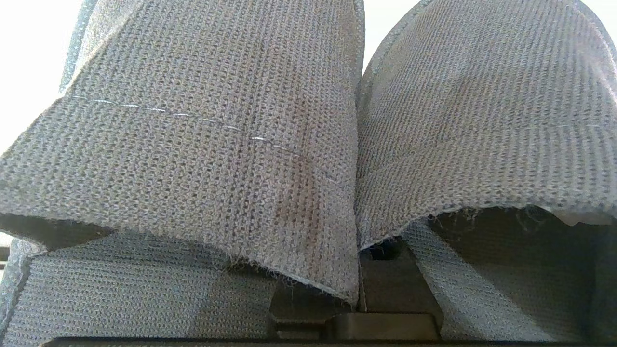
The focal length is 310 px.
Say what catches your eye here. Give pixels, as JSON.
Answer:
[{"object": "slippers", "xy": [232, 144]}]

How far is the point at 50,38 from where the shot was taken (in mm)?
485
